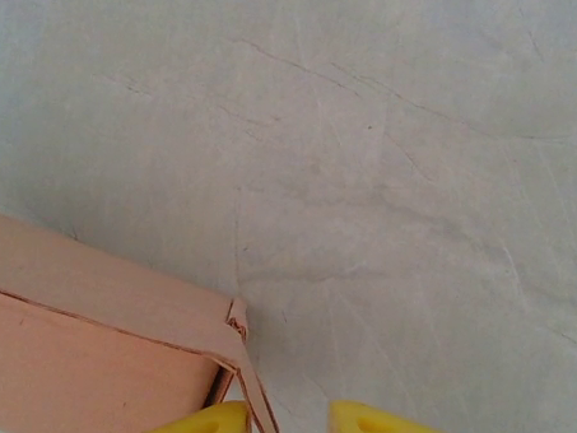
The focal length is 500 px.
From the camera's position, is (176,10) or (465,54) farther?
(176,10)

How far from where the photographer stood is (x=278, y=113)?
0.225 meters

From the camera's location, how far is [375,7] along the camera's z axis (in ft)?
0.714

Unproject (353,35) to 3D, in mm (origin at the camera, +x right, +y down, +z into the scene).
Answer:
(28, -78, 219)

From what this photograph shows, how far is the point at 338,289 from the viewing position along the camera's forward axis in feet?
0.672

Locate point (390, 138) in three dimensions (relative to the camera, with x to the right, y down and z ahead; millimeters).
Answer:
(42, -32, 207)

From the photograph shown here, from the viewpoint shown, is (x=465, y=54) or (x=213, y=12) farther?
(x=213, y=12)

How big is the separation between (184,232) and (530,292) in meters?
0.147

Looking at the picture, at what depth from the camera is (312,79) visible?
0.222 m

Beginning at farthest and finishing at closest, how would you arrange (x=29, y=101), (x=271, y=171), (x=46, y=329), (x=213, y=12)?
(x=29, y=101) → (x=213, y=12) → (x=271, y=171) → (x=46, y=329)

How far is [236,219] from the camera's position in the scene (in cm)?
22.4

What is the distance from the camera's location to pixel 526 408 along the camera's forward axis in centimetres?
17.7

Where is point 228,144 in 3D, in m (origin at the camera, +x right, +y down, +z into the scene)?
(-0.027, -0.033, 0.230)

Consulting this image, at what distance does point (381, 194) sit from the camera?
0.205 meters

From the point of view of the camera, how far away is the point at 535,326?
18.0 cm

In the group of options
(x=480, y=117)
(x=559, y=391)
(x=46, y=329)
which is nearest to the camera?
(x=46, y=329)

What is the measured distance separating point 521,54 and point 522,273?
8.4 centimetres

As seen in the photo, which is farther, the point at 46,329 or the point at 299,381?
the point at 299,381

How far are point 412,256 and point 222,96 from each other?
0.373 ft

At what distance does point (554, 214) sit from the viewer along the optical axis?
18.4 centimetres

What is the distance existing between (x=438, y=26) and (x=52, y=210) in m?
0.205

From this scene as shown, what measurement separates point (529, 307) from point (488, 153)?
6.0 cm

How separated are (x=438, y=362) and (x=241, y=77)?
0.150 meters
